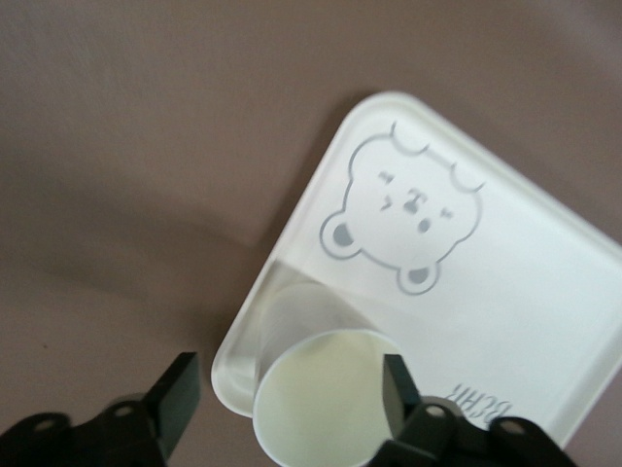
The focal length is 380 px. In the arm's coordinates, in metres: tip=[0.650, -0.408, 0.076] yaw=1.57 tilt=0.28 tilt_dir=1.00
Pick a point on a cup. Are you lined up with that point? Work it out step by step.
Cup: pixel (318, 411)
Where the gripper would land: (272, 322)
Error right in the picture ≈ 0.018 m
Error up in the picture ≈ -0.037 m
Picture right, in the arm's axes = (cos(yaw), sin(yaw)) = (cos(1.57), sin(1.57)) = (0.001, 1.000)
Picture up, in the arm's axes = (-sin(yaw), cos(yaw)) = (-1.000, 0.001)
Move = error right × picture right + error up × picture up = 0.018 × (0.001, 1.000) + (-0.037) × (-1.000, 0.001) = (0.037, 0.018) m
Goal = tip + move = (0.650, -0.408) + (0.037, 0.018) = (0.687, -0.390) m
Length of the move = √(0.037² + 0.018²) = 0.041 m
Lined up (within 0.02 m)? 0.041 ≥ 0.02, so no
